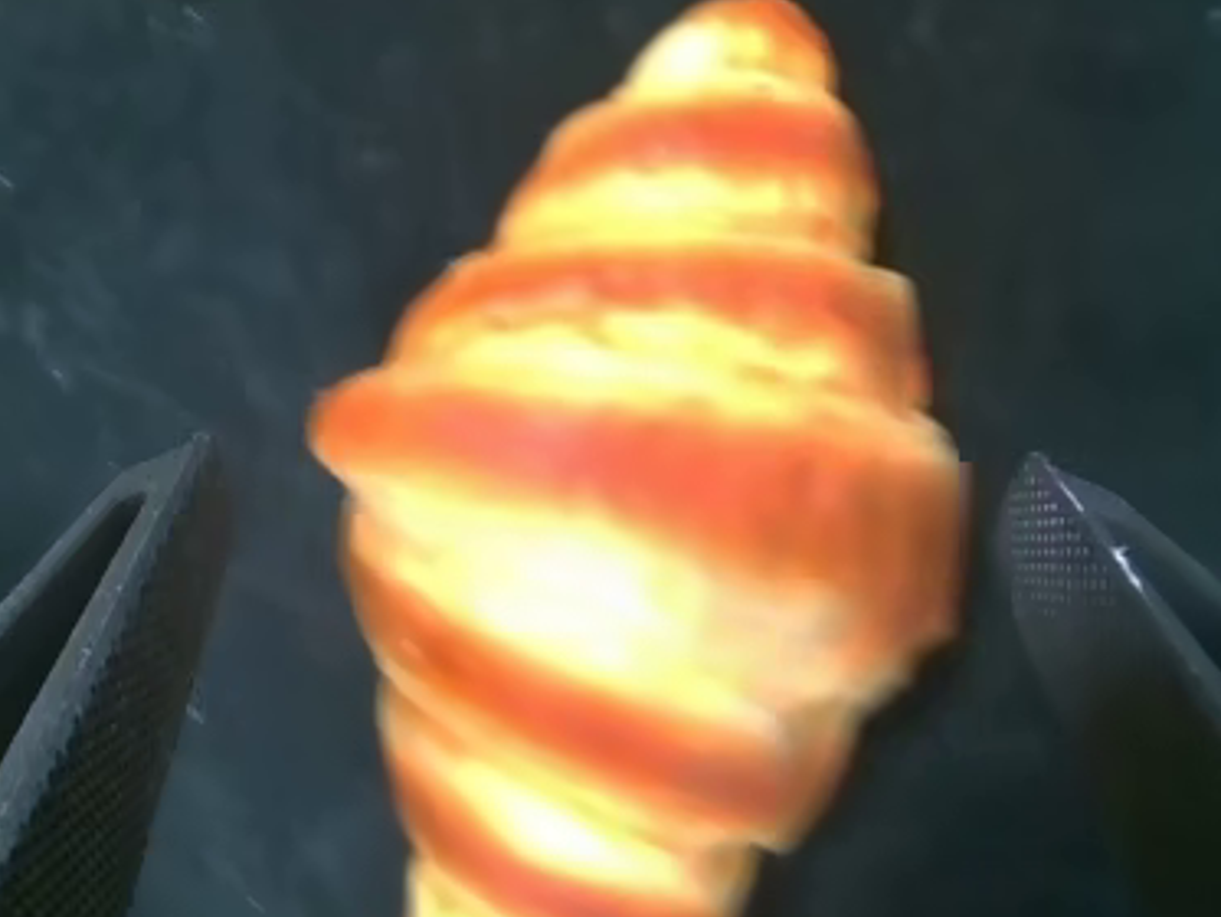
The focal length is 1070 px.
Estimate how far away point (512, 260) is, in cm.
12.9
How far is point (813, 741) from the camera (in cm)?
12.8
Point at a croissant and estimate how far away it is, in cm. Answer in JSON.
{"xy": [639, 456], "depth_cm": 11.2}
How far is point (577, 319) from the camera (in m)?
0.119
